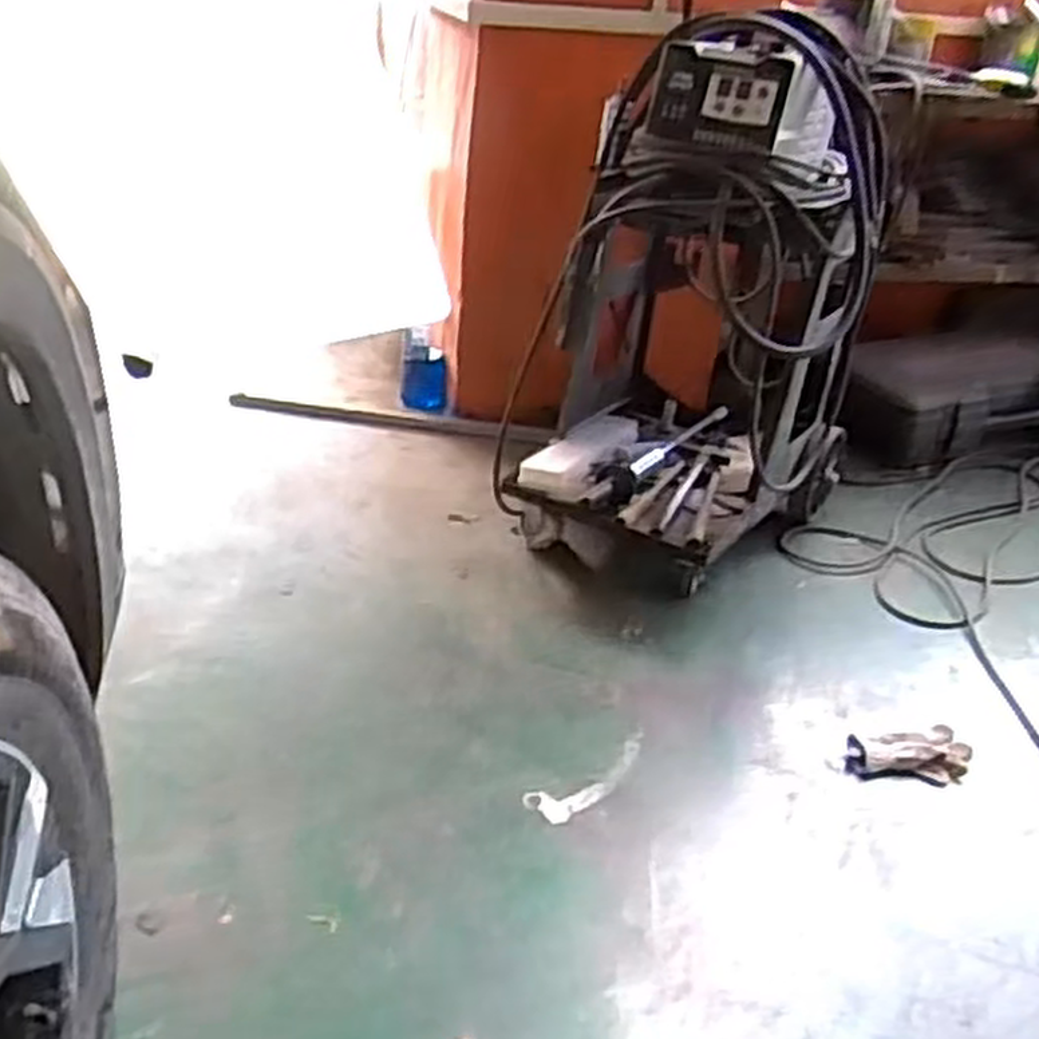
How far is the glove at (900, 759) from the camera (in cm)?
150.5
